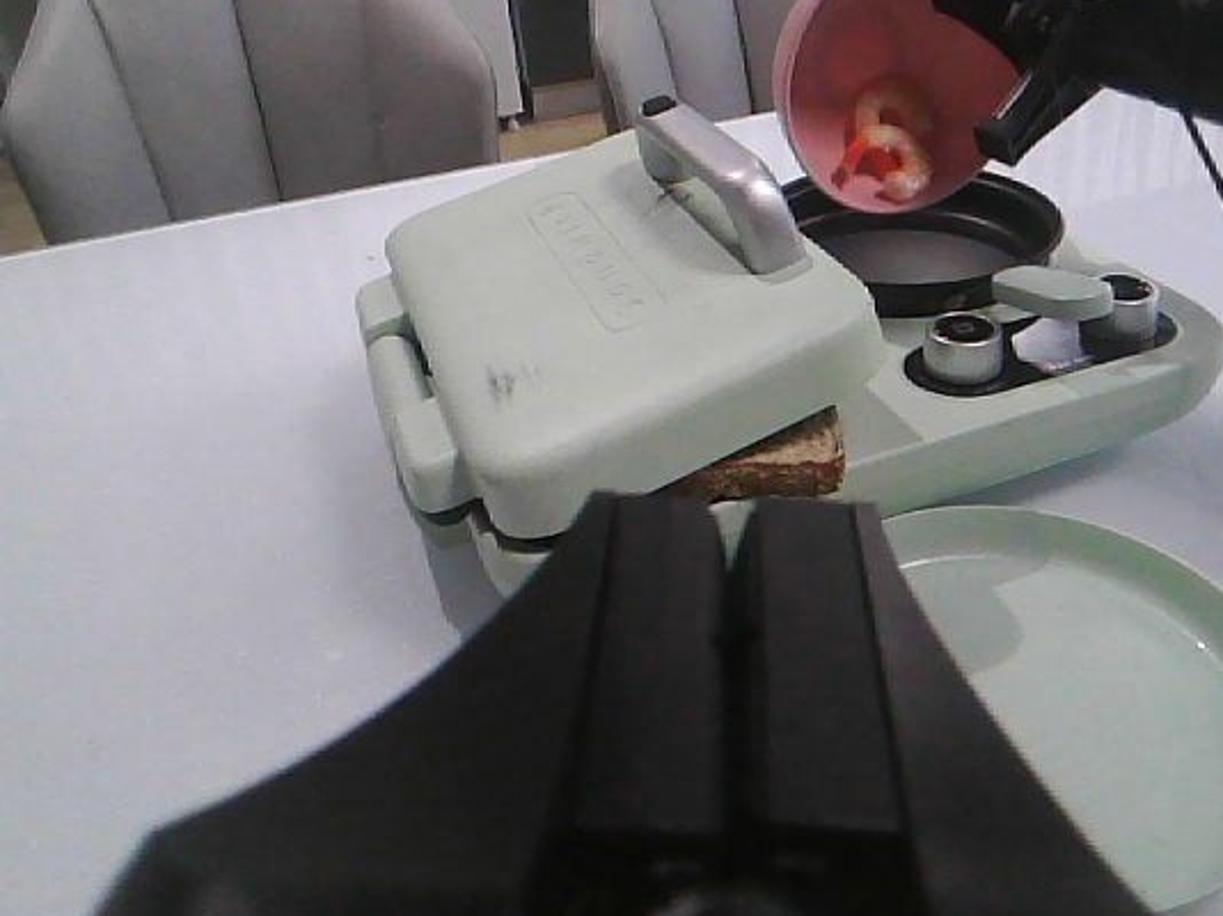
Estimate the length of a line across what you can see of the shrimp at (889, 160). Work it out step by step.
Physical span ≈ 4.4 cm
Edges: (854, 137), (927, 184)
Span in pixels = √((927 − 854)² + (184 − 137)²) = 87 px
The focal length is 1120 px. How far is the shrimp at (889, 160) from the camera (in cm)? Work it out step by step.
Distance = focal length × physical span / span in pixels = 1120 × 4.4 / 87 = 56.6 cm
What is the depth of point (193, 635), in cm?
46.0
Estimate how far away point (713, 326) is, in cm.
42.6
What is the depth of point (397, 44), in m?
1.25
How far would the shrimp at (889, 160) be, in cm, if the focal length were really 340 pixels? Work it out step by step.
Distance = focal length × physical span / span in pixels = 340 × 4.4 / 87 = 17.2 cm
